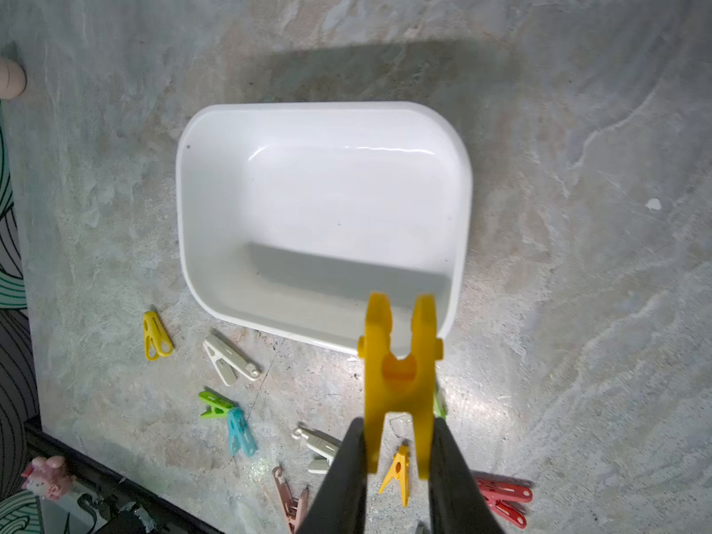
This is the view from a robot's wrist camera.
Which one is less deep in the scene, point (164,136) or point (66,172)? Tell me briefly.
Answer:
point (164,136)
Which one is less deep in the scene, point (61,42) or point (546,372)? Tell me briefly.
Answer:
point (546,372)
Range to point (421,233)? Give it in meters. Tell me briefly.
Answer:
I'd say 0.254 metres.
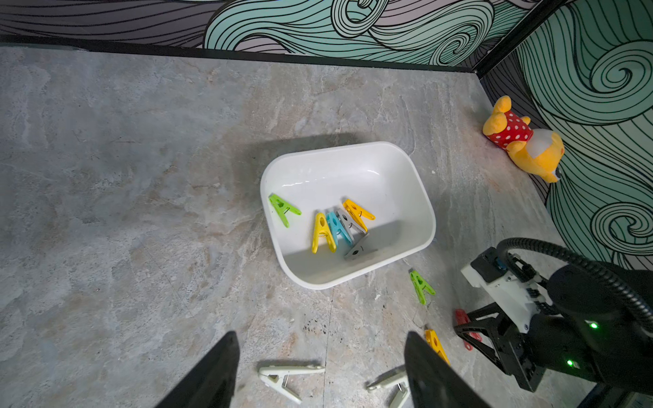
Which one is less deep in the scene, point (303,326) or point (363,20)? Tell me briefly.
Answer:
point (303,326)
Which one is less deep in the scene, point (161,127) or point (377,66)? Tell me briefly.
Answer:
point (161,127)
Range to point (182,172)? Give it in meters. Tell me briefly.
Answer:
I'd say 0.310 metres.
